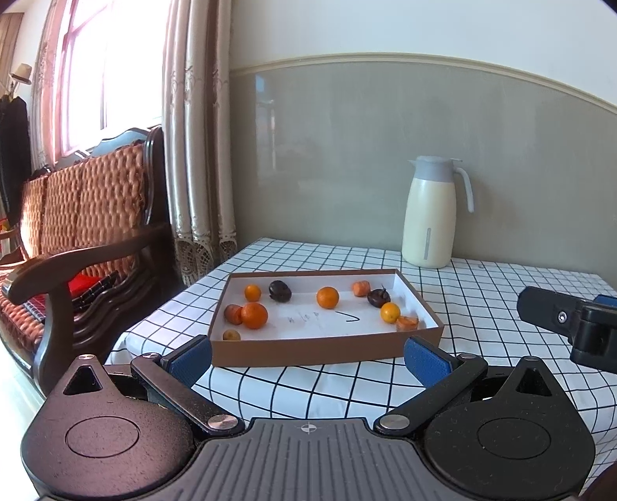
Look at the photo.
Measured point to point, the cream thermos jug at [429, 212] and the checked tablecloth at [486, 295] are 0.232 m apart.
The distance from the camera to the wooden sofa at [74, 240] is 0.982 m.
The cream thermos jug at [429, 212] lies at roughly 0.645 m from the camera.
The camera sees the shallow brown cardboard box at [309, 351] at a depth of 0.367 m.
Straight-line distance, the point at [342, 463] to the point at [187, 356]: 0.082 m.
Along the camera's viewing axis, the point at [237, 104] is 0.829 m out.
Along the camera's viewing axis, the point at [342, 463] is 0.046 m out.
